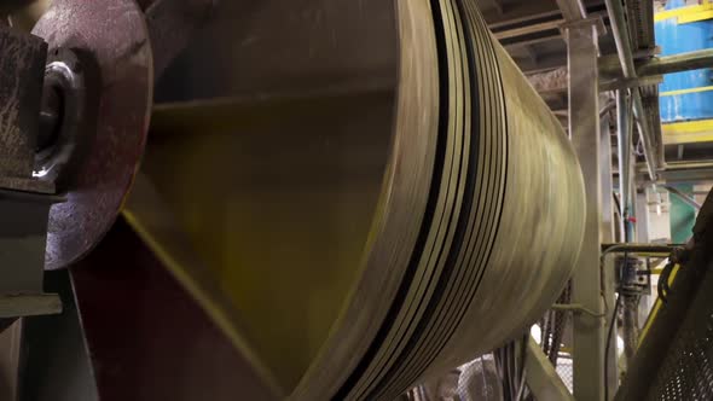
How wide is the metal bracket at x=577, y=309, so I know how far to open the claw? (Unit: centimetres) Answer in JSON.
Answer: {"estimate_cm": 4.7}
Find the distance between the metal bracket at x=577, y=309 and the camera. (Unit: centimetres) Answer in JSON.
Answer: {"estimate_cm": 404.6}
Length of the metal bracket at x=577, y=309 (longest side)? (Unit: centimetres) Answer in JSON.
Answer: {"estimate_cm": 29.0}
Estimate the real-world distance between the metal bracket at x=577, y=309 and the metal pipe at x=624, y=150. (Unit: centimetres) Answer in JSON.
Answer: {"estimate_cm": 133.1}
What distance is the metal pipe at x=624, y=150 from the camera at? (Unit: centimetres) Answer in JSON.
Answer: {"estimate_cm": 482.8}
